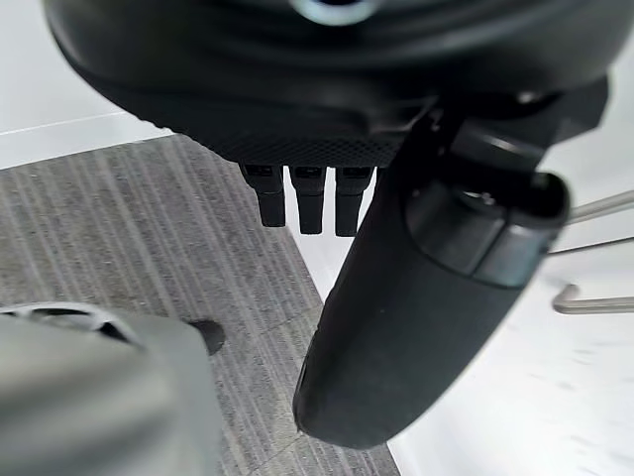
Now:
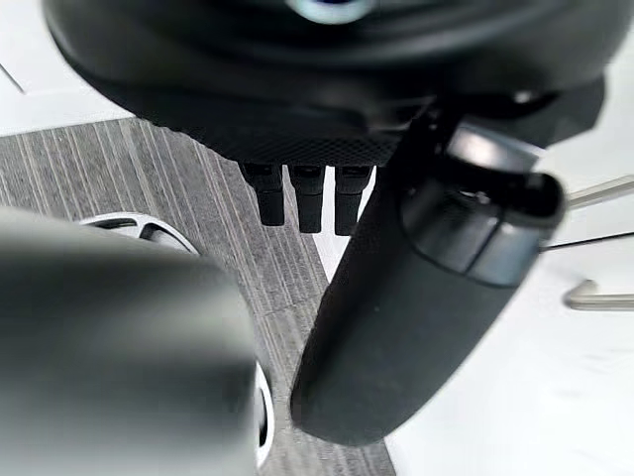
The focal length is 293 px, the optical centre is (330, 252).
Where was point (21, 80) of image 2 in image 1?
out of view
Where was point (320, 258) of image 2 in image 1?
[310, 272]
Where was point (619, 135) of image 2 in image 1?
[590, 163]
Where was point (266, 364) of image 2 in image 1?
[265, 383]
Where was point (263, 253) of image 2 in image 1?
[252, 273]
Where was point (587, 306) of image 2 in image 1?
[573, 311]
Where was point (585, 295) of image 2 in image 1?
[570, 300]
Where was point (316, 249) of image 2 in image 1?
[305, 264]
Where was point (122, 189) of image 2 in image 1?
[102, 221]
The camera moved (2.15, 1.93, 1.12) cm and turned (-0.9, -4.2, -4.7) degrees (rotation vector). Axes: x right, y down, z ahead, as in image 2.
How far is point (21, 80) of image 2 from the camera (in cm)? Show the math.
In image 1: out of view, so can't triangulate
Depth by eye ~ 38.2 cm
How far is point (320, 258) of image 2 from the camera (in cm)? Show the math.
In image 1: (310, 272)
Lens distortion: small
Corrected for the turn = (310, 272) rotated by (0.9, 4.2, 4.7) degrees = (330, 267)
Disparity in x = 330 - 320 = 10 px
Pixels from centre = 330 - 330 = 0 px
Depth = (focal length * move right - pixels from centre * move ahead) / disparity = (293 * 2.15 - 0 * 1.12) / 10 = (629.95 - 0) / 10 = 629.95 / 10 = 63.0 cm
